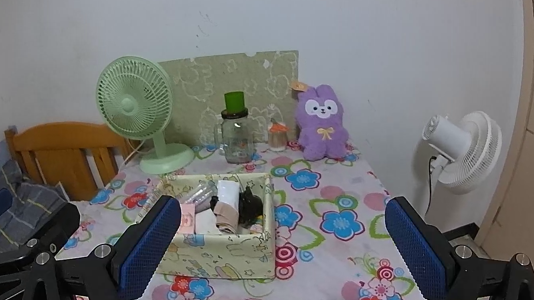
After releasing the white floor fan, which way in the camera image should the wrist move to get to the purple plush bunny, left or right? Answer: left
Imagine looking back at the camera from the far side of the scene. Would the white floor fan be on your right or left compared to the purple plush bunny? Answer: left
